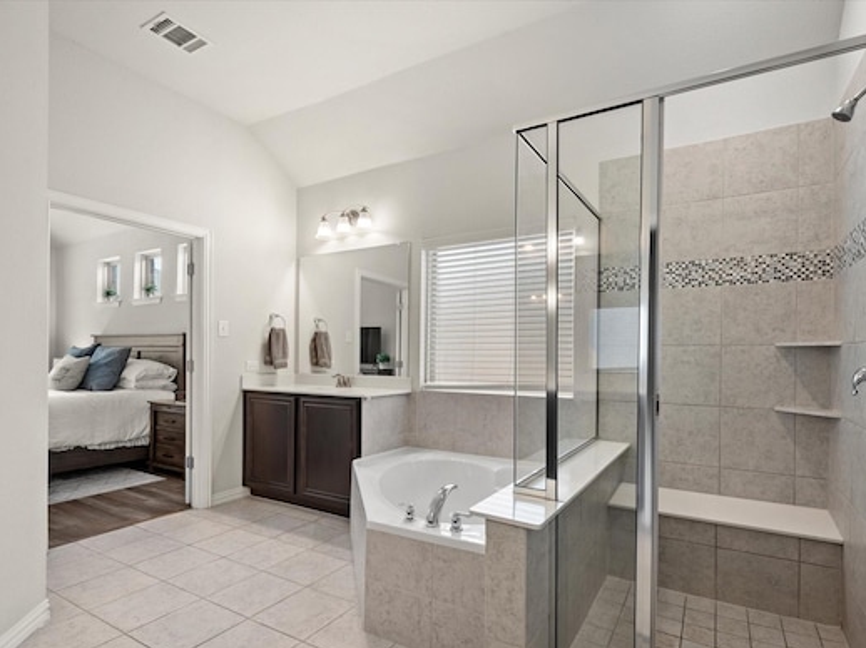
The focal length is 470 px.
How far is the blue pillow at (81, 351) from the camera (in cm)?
528.3
